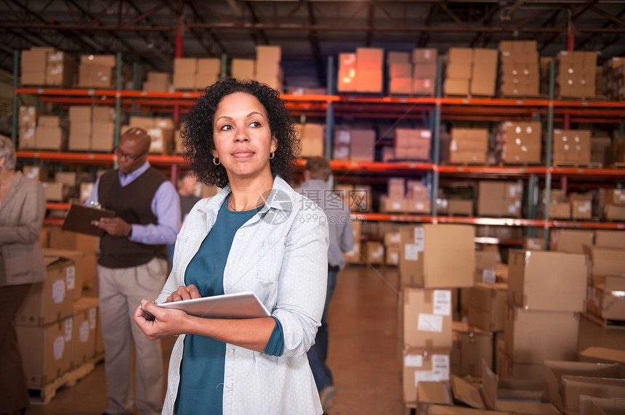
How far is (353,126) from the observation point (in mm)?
7984

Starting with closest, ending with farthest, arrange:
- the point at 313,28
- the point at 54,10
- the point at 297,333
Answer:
the point at 297,333 < the point at 313,28 < the point at 54,10

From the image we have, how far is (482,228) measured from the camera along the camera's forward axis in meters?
6.60

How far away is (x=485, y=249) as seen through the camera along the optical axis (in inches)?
209

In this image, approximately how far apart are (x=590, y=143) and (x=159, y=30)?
7090 mm

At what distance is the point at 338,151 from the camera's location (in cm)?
593

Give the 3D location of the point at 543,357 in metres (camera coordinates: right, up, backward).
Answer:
(1.34, -0.87, -2.33)

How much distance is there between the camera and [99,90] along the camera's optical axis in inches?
233

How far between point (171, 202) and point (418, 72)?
14.9 ft

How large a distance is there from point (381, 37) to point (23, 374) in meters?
8.06

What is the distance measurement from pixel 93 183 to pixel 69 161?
3.05 ft

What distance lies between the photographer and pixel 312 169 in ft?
9.07

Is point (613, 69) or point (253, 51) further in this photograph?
point (253, 51)

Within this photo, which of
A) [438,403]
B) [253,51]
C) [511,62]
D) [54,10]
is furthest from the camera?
[253,51]

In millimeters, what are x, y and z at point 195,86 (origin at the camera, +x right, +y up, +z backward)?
(-1678, 1730, -5773)

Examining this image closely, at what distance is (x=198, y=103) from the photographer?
4.31 feet

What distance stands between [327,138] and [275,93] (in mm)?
4593

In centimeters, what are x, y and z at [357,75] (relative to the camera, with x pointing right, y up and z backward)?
(63, 183, -561)

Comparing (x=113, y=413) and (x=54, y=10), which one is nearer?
(x=113, y=413)

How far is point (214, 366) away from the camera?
98cm

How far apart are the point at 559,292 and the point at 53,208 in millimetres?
6270

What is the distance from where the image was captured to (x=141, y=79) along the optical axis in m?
7.81
